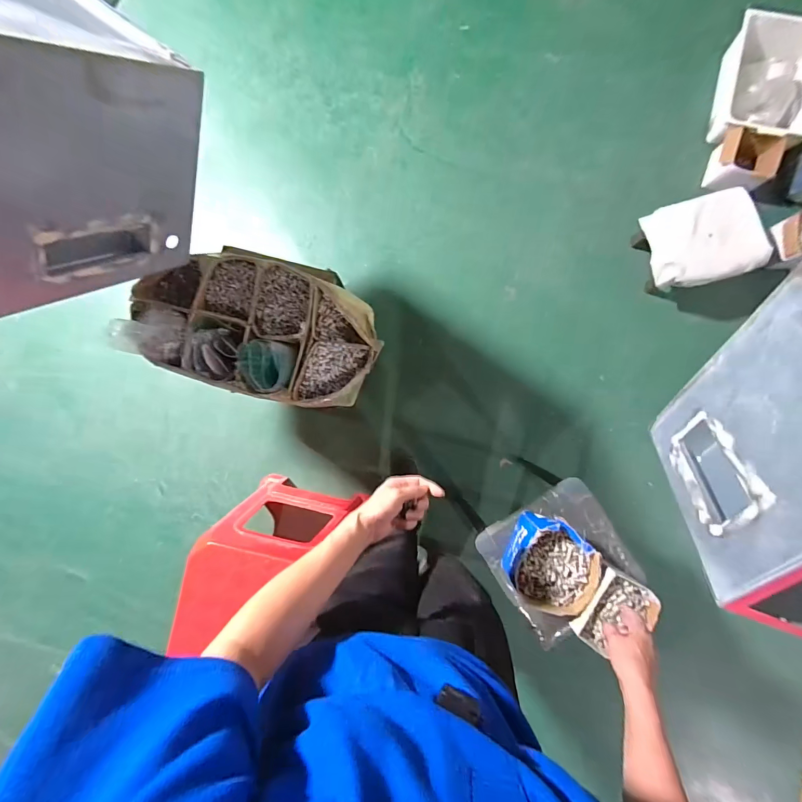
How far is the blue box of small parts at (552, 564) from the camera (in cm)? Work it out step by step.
Endpoints: (505, 548), (599, 584)
Real size ≈ 19.7 cm
Apparent size = √((599 - 505)² + (584 - 548)²) = 101 px
Focal length ≈ 380 px
Distance from the camera = focal length · real size / apparent size = 380 · 19.7 / 101 = 74.1 cm
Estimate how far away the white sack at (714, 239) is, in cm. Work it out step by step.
Endpoints: (649, 263), (767, 232)
Real size ≈ 34.7 cm
Apparent size = √((767 - 649)² + (263 - 232)²) = 122 px
Distance from the camera = focal length · real size / apparent size = 380 · 34.7 / 122 = 108.1 cm
